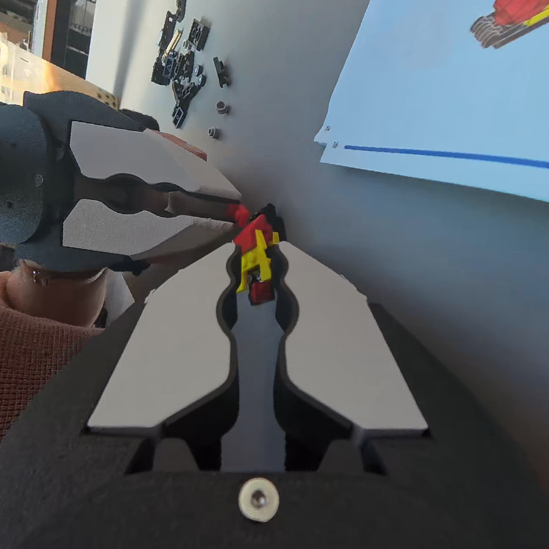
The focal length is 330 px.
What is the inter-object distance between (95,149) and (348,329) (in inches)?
5.98

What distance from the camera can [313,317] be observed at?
9.0cm

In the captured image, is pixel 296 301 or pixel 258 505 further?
pixel 296 301

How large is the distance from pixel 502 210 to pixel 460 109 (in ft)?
0.096

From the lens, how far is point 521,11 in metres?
0.076

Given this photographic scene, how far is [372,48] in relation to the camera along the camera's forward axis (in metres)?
0.118

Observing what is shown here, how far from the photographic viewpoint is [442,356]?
0.333 ft

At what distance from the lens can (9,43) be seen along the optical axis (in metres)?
0.343

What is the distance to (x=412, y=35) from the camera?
4.04 inches

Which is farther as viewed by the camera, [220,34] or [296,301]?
[220,34]

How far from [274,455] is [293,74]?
0.601 ft

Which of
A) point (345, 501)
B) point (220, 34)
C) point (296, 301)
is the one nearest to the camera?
point (345, 501)

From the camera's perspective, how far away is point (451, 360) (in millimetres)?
99

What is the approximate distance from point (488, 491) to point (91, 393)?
0.246ft

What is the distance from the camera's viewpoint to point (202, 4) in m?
0.243

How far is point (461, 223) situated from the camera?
9.9 centimetres

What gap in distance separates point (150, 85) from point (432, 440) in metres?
0.381

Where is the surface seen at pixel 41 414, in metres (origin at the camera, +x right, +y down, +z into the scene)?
(-0.046, 0.028, 0.063)

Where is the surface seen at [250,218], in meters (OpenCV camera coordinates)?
(-0.013, -0.027, 0.161)

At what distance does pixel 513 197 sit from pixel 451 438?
65 millimetres

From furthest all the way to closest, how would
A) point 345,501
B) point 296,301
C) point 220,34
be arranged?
point 220,34, point 296,301, point 345,501

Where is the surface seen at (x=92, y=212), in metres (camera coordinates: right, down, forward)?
(-0.094, -0.032, 0.164)
